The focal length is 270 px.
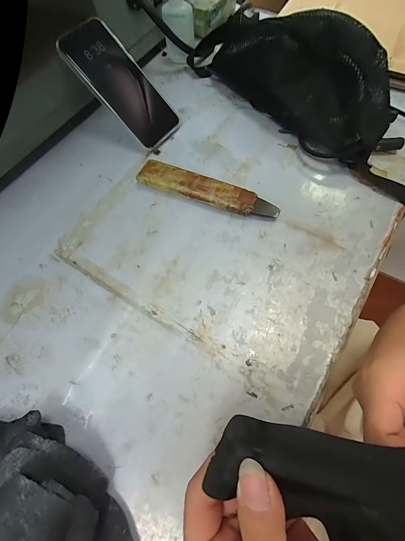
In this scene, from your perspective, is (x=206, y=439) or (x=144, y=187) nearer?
(x=206, y=439)

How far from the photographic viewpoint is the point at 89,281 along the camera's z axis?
316mm

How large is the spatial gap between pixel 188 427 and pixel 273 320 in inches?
5.27

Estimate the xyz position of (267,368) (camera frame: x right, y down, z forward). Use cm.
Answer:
(6.5, 9.8, 27.0)

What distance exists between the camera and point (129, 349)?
284 millimetres

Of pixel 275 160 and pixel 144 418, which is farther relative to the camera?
pixel 275 160

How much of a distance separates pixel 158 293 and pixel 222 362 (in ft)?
0.335

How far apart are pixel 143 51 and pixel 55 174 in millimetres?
280

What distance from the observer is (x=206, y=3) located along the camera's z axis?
0.527 metres

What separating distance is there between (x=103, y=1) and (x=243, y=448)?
20.87 inches

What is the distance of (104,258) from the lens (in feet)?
1.075

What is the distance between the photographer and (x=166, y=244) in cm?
33.2

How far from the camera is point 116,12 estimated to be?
387 mm

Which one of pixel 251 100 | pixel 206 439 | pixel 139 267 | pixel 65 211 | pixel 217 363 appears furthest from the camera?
pixel 251 100

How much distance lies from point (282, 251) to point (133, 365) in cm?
20.9

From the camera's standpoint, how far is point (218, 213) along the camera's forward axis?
0.345 metres

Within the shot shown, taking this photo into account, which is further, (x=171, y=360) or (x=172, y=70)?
(x=172, y=70)

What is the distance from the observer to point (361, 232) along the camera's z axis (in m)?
0.322

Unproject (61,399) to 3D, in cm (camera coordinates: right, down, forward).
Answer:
(-13.8, 12.6, 26.5)

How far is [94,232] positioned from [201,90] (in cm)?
29.9

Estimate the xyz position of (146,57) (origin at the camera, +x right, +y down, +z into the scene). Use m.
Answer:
(-0.101, -0.385, 0.488)

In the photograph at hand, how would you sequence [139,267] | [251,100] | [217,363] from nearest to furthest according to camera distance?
[217,363] < [139,267] < [251,100]

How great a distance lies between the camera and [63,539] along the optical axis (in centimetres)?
19.3
